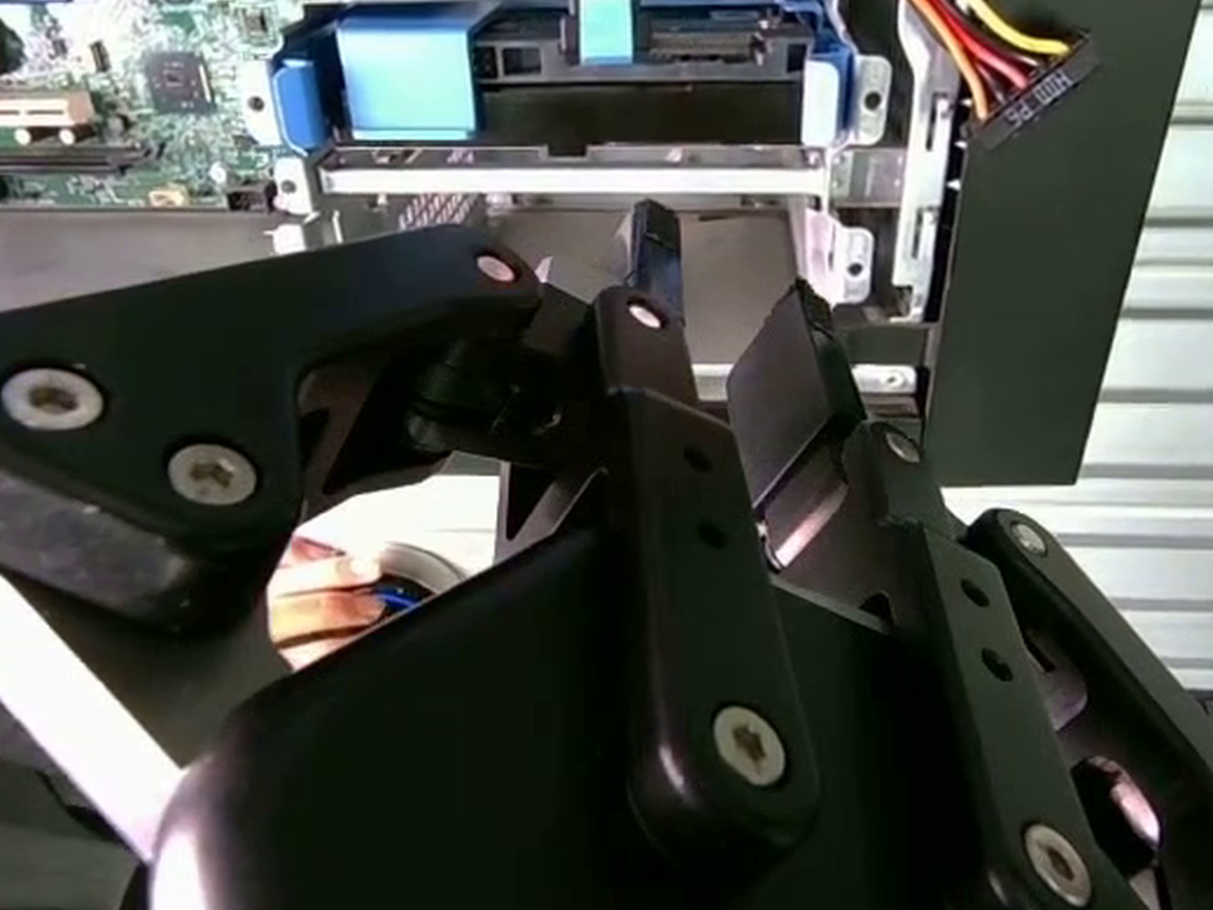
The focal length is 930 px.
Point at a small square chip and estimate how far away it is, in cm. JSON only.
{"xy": [176, 73], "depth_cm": 33.3}
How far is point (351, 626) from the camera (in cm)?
42.8
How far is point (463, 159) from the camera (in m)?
0.200
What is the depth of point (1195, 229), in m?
0.352
